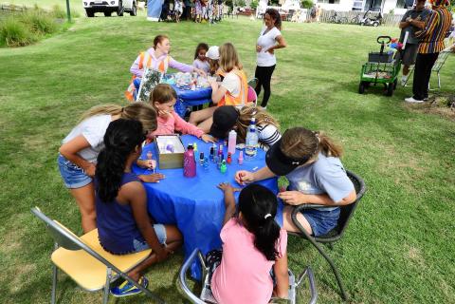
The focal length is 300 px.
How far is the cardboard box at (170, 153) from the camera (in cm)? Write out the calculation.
Opposite edges: (170, 135), (170, 169)
Physical size ~ 29.3 cm
Size in pixels = 169 - 135 = 34 px
Depth = focal length * physical size / size in pixels = 300 * 29.3 / 34 = 258.5 cm
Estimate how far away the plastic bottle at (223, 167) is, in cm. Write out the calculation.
Opposite edges: (223, 159), (223, 173)
Physical size ~ 11.9 cm
Size in pixels = 173 - 159 = 14 px
Depth = focal length * physical size / size in pixels = 300 * 11.9 / 14 = 255.0 cm
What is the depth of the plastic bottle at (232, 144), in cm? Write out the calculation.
Opposite edges: (233, 129), (231, 155)
Physical size ~ 24.3 cm
Size in pixels = sqrt((233 - 231)**2 + (155 - 129)**2) = 26 px
Depth = focal length * physical size / size in pixels = 300 * 24.3 / 26 = 280.4 cm
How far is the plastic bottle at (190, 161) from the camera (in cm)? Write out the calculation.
Opposite edges: (190, 144), (189, 177)
Physical size ~ 27.0 cm
Size in pixels = sqrt((190 - 189)**2 + (177 - 144)**2) = 33 px
Depth = focal length * physical size / size in pixels = 300 * 27.0 / 33 = 245.5 cm
